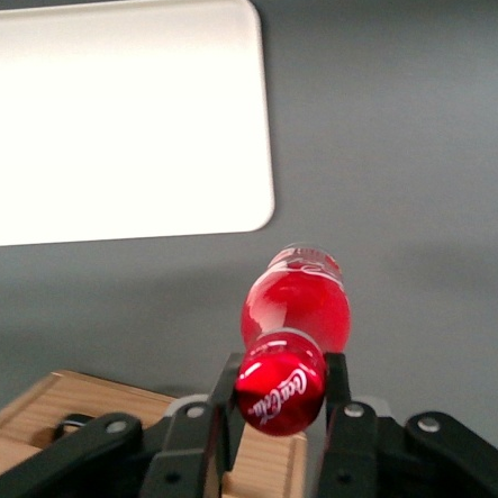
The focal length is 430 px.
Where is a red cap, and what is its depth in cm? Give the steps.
Location: (281, 379)
Edge pixels: (268, 432), (296, 330)
Size in pixels = sqrt((296 - 268)^2 + (432 - 330)^2) = 106 px
Real size ≈ 3.0 cm
Distance from the camera = focal length * real size / size in pixels = 430 * 3.0 / 106 = 12.2 cm
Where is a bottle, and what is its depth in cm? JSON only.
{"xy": [296, 309], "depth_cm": 16.9}
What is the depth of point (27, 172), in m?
0.518
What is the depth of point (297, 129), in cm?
50.4
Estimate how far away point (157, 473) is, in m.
0.082
